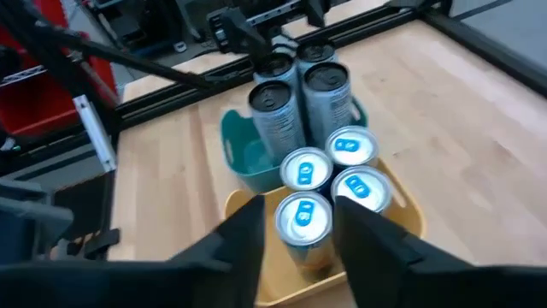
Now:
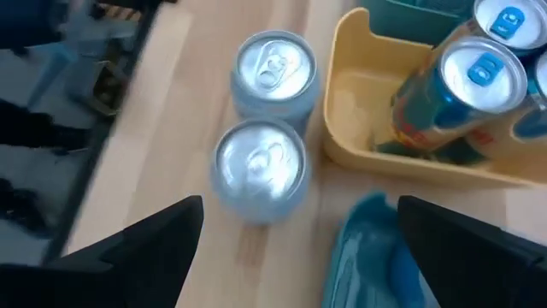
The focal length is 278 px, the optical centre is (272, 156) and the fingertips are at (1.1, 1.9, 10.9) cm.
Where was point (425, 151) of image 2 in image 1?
[319, 268]
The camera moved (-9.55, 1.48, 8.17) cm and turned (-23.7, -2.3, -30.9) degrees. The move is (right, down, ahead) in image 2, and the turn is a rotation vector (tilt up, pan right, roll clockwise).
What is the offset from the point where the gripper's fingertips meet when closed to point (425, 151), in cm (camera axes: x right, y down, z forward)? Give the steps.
Same point in image 1: (319, 268)
Lens distortion: small
With the camera's turn undone = (319, 268) rotated by (23.7, 2.3, 30.9) degrees = (296, 163)
Disparity in x = 296 - 425 = -129 px
Pixels from centre = 296 - 272 = 24 px
Depth = (focal length × move right - pixels from centre × move ahead) / disparity = (278 × (-9.55) - 24 × 8.17) / (-129) = (-2654.9 - 196.08) / (-129) = -2850.98 / (-129) = 22.1 cm
Right of the camera = (x - centre x) × depth / focal length = (425 - 272) × 22.1 / 278 = 12.2 cm
Down from the camera = (y - centre y) × depth / focal length = (151 - 156) × 22.1 / 278 = -0.4 cm
Offset = (right, down, depth) - fingertips = (12.2, -0.4, 22.1) - (1.1, 1.9, 10.9) = (11.1, -2.3, 11.2) cm
Would the fingertips close on that exact spot? no
